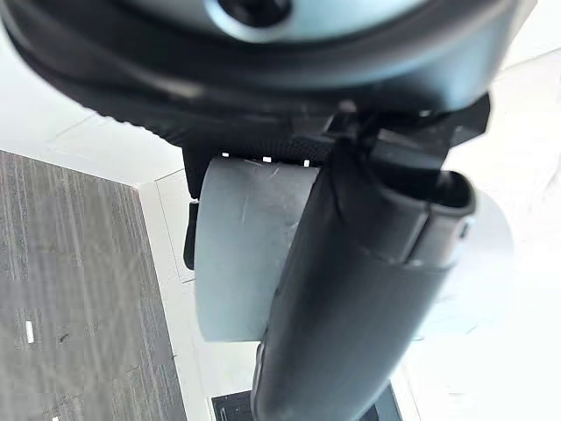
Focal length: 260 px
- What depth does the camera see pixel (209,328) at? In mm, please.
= 87
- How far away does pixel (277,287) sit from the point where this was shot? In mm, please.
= 81
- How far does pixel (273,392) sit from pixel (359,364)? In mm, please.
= 30
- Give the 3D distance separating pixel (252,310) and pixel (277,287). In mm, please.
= 12
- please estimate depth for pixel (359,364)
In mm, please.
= 64
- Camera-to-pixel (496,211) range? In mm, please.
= 95
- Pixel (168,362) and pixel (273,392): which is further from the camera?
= pixel (168,362)
